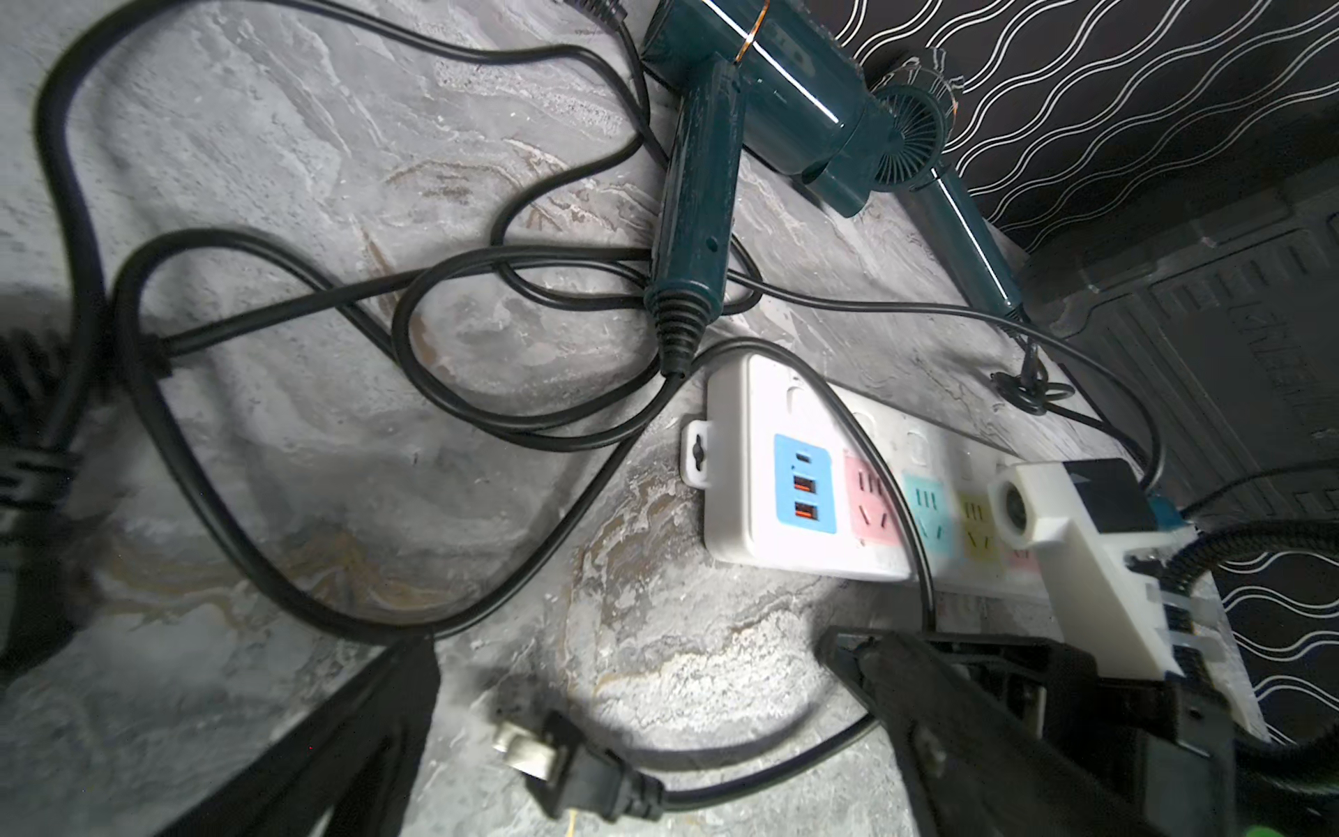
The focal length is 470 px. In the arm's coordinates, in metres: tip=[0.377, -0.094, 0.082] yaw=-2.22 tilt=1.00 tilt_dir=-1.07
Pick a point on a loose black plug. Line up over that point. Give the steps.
Loose black plug: pixel (572, 768)
Where the gripper would land: (543, 642)
Offset right in the image ≈ 0.001 m
Offset up in the image ≈ -0.026 m
Image right, in the arm's axes = (cos(yaw), sin(yaw)) = (cos(-2.22), sin(-2.22)) = (-0.605, -0.797)
Image up, in the arm's axes = (-sin(yaw), cos(yaw)) = (0.797, -0.605)
Move = offset right · image right + offset up · image up = 0.001 · (-0.605, -0.797) + (-0.026) · (0.797, -0.605) = (-0.021, 0.015) m
Target = tip + move = (0.377, -0.094) + (-0.021, 0.015) = (0.356, -0.079) m
Length of the move = √((-0.021)² + 0.015²) = 0.026 m
Already lined up (within 0.02 m)? 0.026 ≥ 0.02, so no
